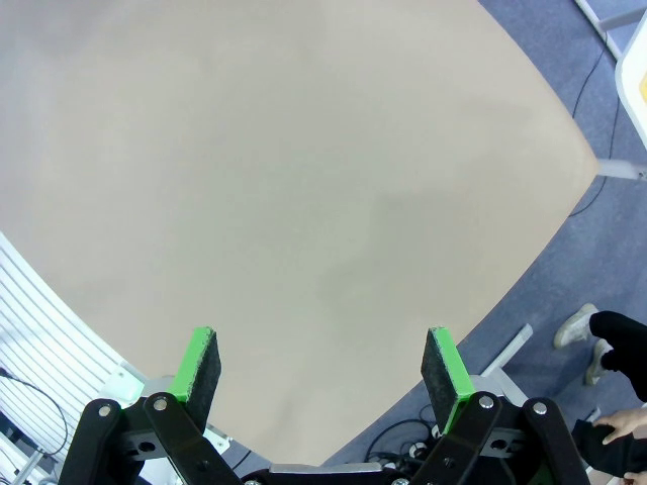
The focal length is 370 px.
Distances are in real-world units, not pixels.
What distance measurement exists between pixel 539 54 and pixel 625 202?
0.847 meters

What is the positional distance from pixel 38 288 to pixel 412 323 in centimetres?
59.1

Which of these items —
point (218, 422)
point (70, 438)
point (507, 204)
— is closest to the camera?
point (507, 204)

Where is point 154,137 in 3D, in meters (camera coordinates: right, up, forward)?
(-0.179, 0.117, 0.345)

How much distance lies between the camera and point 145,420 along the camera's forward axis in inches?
3.48

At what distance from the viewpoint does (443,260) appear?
399mm

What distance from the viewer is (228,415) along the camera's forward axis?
42.3cm

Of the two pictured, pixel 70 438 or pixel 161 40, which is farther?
pixel 70 438

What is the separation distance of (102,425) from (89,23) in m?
0.439

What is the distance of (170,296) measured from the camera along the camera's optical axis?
38.4 cm

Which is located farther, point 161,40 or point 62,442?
point 62,442

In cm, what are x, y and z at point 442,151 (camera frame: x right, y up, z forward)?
(12.6, 10.6, 37.3)

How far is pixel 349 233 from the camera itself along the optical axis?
38.4 cm

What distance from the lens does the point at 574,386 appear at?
156.3cm

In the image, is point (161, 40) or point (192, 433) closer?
point (192, 433)

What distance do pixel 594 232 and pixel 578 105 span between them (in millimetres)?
582

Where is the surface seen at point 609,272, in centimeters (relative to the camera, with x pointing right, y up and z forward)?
(139.9, -11.2, 142.9)

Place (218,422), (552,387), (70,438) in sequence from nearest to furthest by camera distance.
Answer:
1. (218,422)
2. (70,438)
3. (552,387)

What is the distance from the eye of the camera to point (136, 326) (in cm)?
38.8

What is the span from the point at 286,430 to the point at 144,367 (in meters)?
0.198

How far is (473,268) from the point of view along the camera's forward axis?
40.5 cm

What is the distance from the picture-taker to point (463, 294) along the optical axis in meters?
0.411

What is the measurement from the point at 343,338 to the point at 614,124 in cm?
169.1
